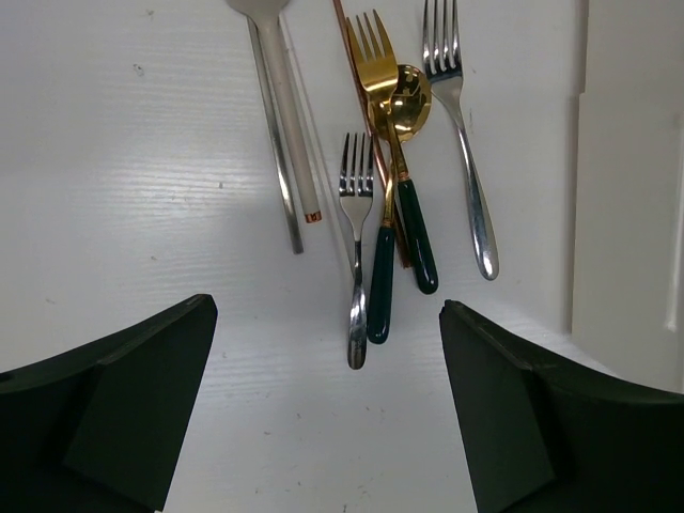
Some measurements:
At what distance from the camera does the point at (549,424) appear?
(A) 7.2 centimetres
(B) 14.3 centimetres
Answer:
(A) 7.2 centimetres
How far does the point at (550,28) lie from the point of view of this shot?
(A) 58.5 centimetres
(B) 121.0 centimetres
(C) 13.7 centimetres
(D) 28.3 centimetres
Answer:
(D) 28.3 centimetres
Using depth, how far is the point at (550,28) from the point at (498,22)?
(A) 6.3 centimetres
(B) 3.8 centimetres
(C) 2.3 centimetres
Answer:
(B) 3.8 centimetres
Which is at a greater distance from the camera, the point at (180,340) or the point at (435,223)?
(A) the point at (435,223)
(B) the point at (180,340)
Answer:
(A) the point at (435,223)
